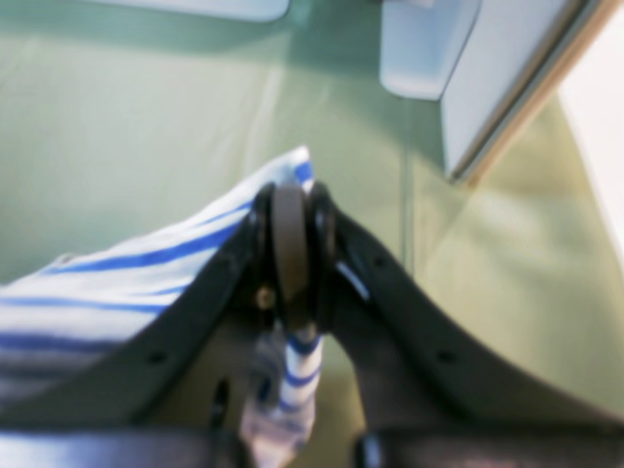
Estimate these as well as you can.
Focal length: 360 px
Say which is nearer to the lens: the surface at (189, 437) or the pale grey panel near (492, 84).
the surface at (189, 437)

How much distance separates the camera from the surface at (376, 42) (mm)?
394 millimeters

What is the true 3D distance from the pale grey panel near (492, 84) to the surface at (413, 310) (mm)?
251 millimeters

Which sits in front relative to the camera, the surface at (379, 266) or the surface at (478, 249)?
the surface at (379, 266)

